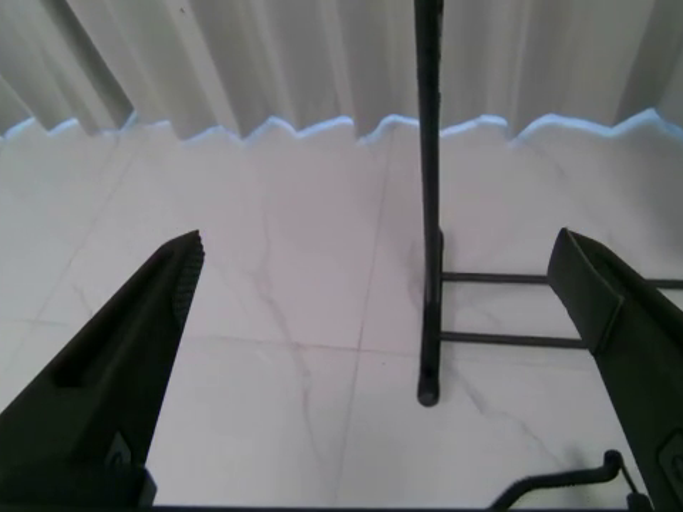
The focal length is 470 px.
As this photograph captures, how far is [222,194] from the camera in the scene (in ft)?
4.089

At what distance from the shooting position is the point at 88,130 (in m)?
1.474

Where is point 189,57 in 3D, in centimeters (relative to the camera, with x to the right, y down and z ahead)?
(-40.3, -52.9, 122.6)

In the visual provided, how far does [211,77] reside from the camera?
1.242m

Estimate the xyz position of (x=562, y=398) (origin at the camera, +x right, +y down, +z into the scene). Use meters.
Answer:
(0.394, 0.255, 0.819)

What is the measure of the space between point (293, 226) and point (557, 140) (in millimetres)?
707

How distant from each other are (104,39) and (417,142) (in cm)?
89.2

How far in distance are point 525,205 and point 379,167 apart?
0.380m

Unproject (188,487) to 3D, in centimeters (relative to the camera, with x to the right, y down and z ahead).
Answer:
(-27.3, 41.4, 81.8)

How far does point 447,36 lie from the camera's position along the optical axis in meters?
1.073

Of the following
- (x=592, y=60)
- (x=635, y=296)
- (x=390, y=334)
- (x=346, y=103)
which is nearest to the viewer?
(x=635, y=296)

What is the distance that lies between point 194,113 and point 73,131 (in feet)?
1.524

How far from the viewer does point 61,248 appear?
1.207 m

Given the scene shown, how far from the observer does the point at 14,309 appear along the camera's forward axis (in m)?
1.107

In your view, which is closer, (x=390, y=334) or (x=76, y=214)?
(x=390, y=334)

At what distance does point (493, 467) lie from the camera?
2.529ft

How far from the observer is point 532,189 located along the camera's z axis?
1103mm

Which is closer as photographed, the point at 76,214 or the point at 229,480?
the point at 229,480

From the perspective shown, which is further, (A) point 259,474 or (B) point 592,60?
(B) point 592,60

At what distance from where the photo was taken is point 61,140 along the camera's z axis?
1.482 metres

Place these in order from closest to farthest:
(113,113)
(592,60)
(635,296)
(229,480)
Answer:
(635,296), (229,480), (592,60), (113,113)

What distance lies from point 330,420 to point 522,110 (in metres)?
0.889

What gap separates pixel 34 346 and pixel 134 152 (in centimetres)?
63.4
